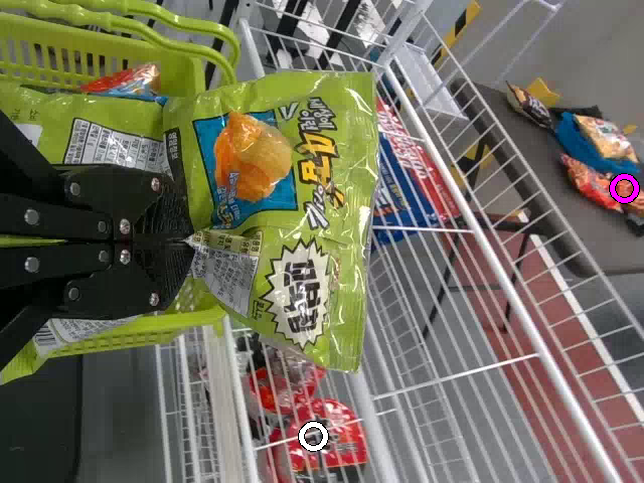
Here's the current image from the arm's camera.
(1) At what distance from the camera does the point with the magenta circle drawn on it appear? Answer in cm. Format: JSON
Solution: {"estimate_cm": 133.8}
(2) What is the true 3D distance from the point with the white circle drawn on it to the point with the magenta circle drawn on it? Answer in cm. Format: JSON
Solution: {"estimate_cm": 135.2}
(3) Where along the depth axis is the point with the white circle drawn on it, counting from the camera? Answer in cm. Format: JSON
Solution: {"estimate_cm": 61.2}
